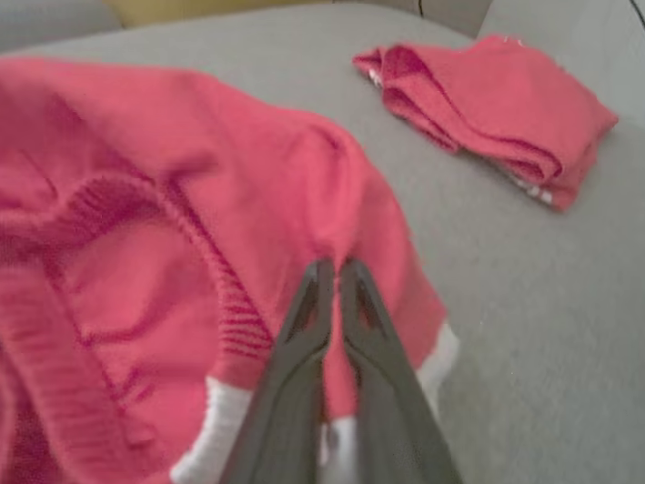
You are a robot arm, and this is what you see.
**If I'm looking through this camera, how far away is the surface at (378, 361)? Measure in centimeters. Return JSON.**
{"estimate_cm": 7.4}

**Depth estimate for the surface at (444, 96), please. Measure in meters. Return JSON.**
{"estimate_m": 0.298}

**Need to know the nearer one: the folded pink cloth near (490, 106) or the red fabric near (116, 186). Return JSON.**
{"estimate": "red fabric"}

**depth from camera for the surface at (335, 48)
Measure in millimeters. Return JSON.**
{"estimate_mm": 386}

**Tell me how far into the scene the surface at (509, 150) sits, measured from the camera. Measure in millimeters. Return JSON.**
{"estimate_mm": 271}

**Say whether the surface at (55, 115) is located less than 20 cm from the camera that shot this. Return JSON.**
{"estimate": true}

